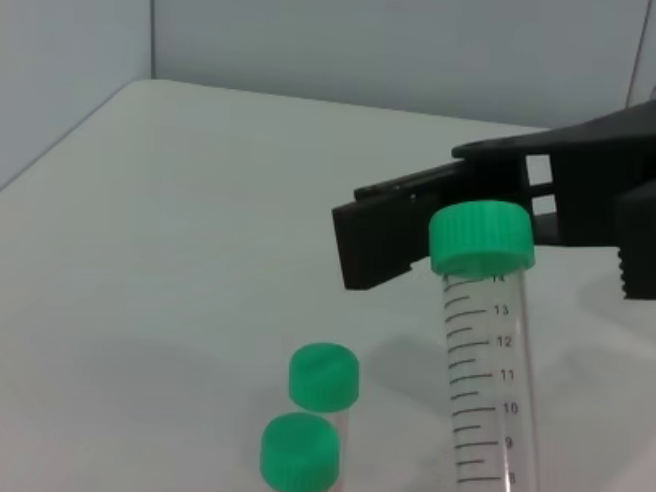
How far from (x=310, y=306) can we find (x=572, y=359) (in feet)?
0.449

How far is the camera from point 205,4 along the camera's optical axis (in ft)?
2.632

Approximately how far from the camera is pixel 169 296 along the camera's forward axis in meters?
0.535

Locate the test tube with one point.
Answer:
(487,398)

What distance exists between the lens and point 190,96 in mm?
796

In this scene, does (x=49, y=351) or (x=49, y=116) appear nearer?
(x=49, y=351)

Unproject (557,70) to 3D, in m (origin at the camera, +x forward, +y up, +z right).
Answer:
(0.779, 0.137, 0.178)

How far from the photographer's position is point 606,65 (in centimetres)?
77.0

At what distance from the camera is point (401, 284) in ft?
1.858

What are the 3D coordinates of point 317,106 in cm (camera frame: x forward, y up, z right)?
(79.6, 11.3, -0.8)

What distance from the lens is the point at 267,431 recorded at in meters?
0.266

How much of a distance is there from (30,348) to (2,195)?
0.552 feet

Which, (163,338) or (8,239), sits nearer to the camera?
(163,338)

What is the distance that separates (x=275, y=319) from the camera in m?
0.524

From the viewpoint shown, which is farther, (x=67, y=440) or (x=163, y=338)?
(x=163, y=338)

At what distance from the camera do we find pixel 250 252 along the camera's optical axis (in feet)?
1.913

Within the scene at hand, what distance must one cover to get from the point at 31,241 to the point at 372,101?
1.134 ft

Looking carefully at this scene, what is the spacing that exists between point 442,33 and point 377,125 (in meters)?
0.090
